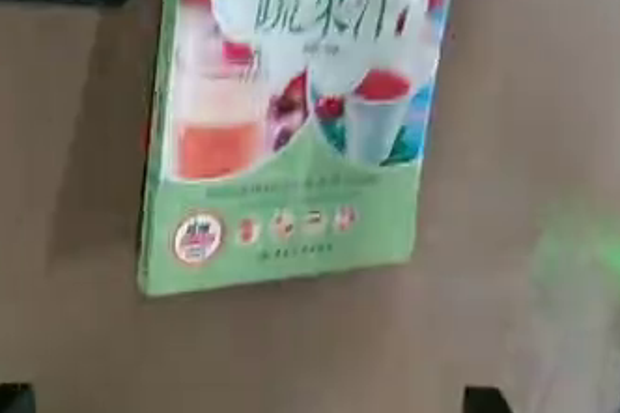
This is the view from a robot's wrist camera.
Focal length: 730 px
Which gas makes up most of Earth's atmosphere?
Nitrogen

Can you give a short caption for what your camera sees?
Green-edged drinks book on brown surface

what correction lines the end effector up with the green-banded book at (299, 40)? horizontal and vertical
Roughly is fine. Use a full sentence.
To line the gripper up with the green-banded book at (299, 40), it should move 1 centimeter to the right and 8 centimeters up.

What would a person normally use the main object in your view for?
Reading, likely for drink recipes

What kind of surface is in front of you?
It's a plain, brownish surface with a faint green glow at the right.

